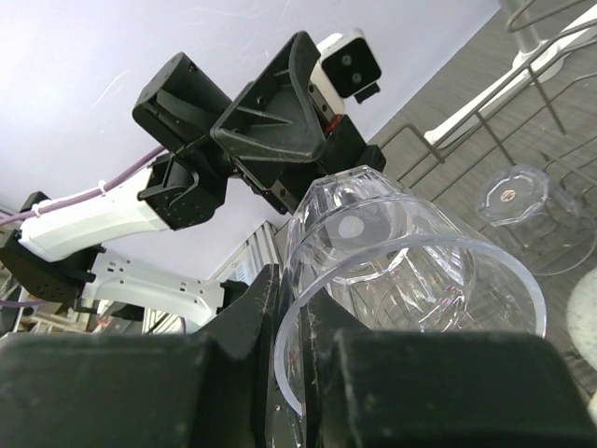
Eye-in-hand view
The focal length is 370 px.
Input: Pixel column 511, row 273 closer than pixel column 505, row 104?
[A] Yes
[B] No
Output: [A] Yes
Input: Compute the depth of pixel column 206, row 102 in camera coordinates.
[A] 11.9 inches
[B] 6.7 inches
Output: [A] 11.9 inches
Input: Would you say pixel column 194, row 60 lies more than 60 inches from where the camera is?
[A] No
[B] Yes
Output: [A] No
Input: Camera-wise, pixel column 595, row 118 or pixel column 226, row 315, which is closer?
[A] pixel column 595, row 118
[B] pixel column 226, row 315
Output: [B] pixel column 226, row 315
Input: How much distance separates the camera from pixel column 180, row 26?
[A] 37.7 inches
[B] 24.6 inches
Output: [B] 24.6 inches
